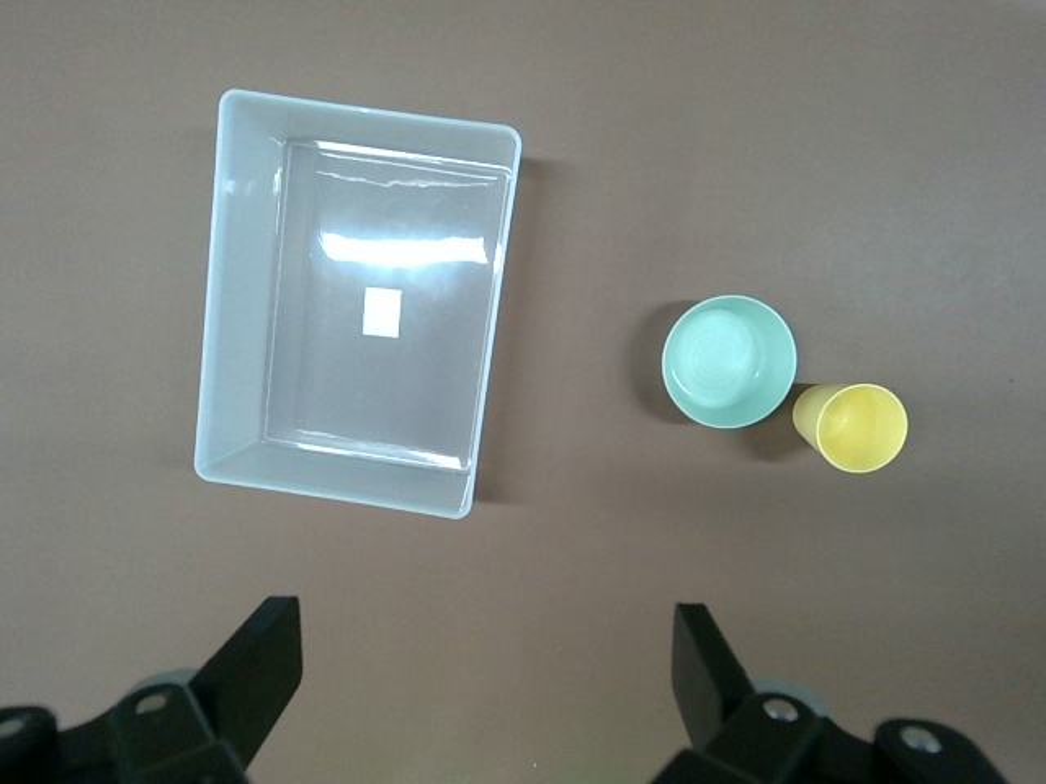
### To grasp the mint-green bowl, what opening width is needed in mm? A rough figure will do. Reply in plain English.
Roughly 119 millimeters.

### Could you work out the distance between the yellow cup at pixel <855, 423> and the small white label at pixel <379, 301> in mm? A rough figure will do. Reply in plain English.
Straight line: 454 millimeters.

